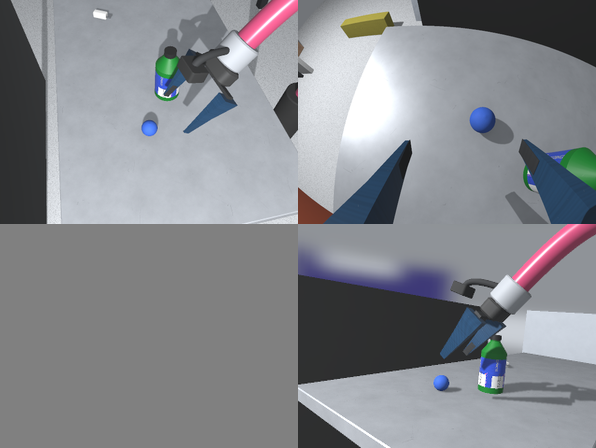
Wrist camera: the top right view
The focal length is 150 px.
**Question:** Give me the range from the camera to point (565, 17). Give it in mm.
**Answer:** 393 mm

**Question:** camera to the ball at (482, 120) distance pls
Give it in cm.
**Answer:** 20.1 cm

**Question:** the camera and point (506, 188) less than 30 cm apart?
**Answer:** yes

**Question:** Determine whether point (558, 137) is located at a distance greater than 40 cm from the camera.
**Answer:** no

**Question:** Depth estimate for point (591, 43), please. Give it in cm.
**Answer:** 43.1 cm

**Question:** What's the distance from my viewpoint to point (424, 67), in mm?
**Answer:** 277 mm

